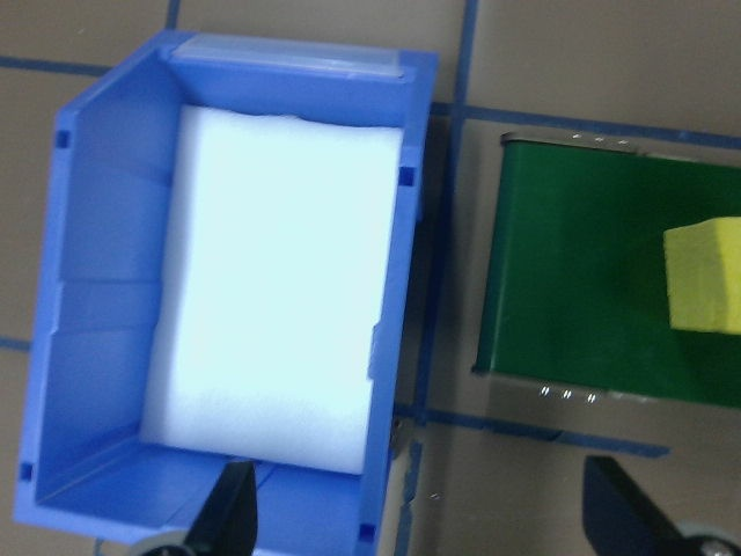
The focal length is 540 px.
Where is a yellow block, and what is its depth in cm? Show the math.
Pixel: (701, 251)
Opposite edges: (702, 222), (702, 330)
Apparent span = 330 - 222 = 108 px
Physical span ~ 6.1 cm
Distance = focal length * physical span / apparent span = 540 * 6.1 / 108 = 30.5 cm
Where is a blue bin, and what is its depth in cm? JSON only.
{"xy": [90, 481], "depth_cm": 33.4}
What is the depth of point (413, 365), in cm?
40.8
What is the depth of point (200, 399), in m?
0.393
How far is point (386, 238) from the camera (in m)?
0.383
